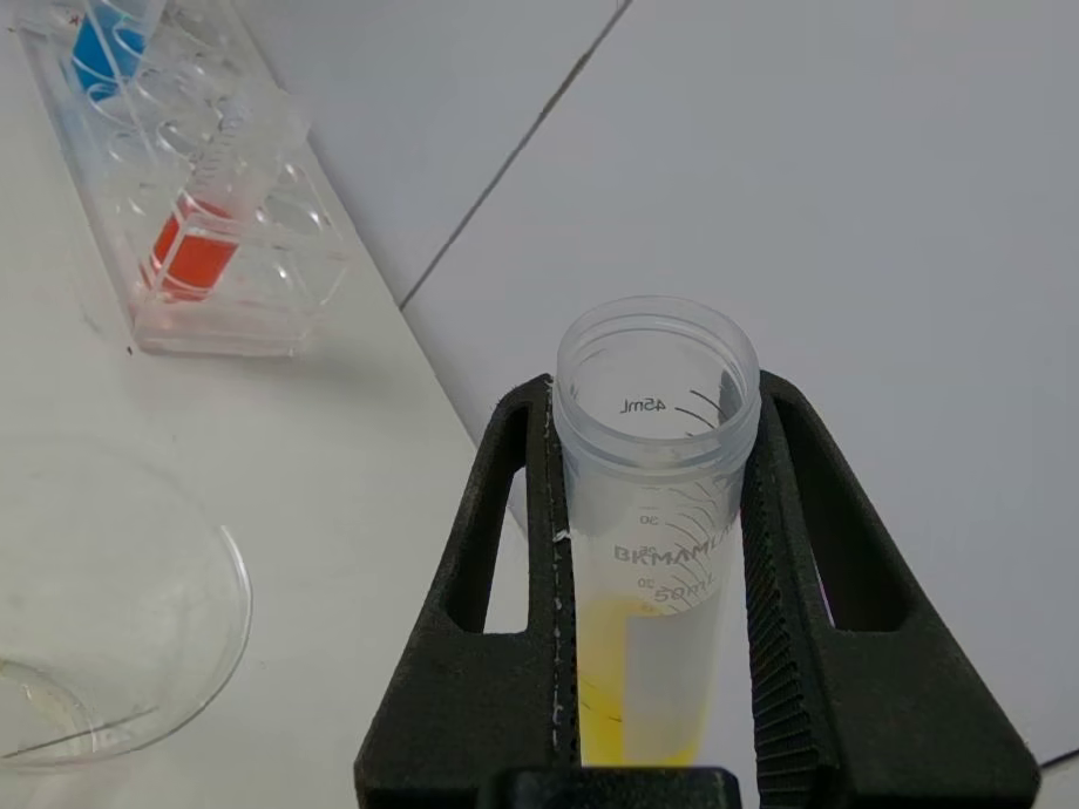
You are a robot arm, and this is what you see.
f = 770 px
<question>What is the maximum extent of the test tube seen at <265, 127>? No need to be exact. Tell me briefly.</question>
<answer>10 centimeters.</answer>
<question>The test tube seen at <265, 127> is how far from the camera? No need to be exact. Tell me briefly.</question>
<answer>Roughly 31 centimeters.</answer>
